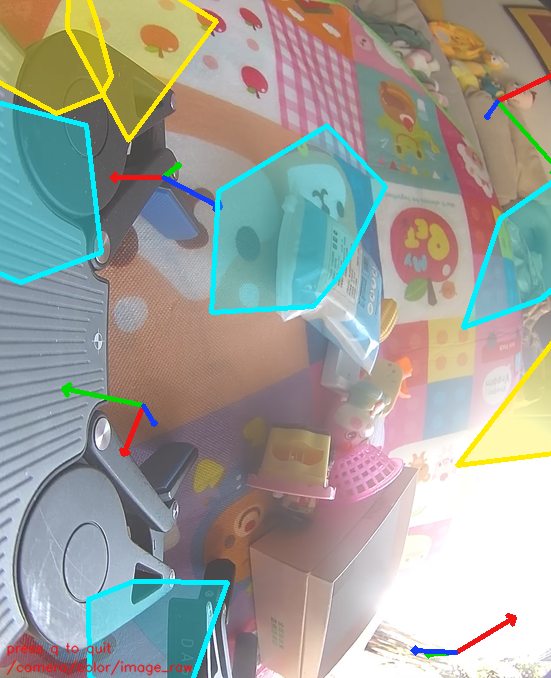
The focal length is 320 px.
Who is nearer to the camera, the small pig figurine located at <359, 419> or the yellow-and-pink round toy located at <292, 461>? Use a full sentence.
The nearer to the camera, of the small pig figurine located at <359, 419> and the yellow-and-pink round toy located at <292, 461>, is the yellow-and-pink round toy.
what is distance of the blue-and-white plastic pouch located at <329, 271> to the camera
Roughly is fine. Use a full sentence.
The depth of the blue-and-white plastic pouch located at <329, 271> is 8 in.
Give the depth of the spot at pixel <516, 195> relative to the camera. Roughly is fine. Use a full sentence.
In camera coordinates, the spot at pixel <516, 195> has a depth of 33 in.
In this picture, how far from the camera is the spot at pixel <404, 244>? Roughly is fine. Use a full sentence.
The distance from the camera to the spot at pixel <404, 244> is 16 in.
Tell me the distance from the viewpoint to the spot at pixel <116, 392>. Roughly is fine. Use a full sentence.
Measured from the camera, the spot at pixel <116, 392> is 5 in away.
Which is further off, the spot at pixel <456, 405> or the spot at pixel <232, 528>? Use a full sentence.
Comparing the spot at pixel <456, 405> with the spot at pixel <232, 528>, the object at greater depth is the spot at pixel <456, 405>.
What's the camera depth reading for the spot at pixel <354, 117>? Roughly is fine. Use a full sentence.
Looking through the camera, the spot at pixel <354, 117> is about 13 in away.
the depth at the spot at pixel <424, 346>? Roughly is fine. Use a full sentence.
Along the camera's viewing axis, the spot at pixel <424, 346> is 17 in out.
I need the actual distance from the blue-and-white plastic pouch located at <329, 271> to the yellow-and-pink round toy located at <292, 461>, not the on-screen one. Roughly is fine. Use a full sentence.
A straight line from the blue-and-white plastic pouch located at <329, 271> to the yellow-and-pink round toy located at <292, 461> would be 5 in long.
